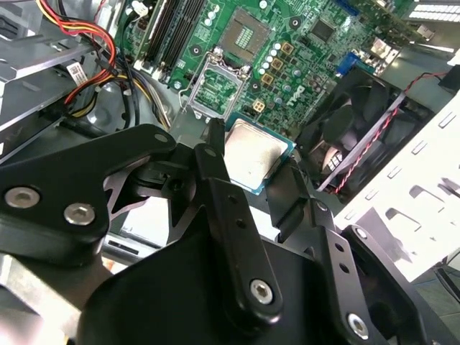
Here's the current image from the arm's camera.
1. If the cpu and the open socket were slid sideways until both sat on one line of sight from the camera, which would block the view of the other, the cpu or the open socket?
the cpu
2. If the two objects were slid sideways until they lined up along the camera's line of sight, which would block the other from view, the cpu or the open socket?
the cpu
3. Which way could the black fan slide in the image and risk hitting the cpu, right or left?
left
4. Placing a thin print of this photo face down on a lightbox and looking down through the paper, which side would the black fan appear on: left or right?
left
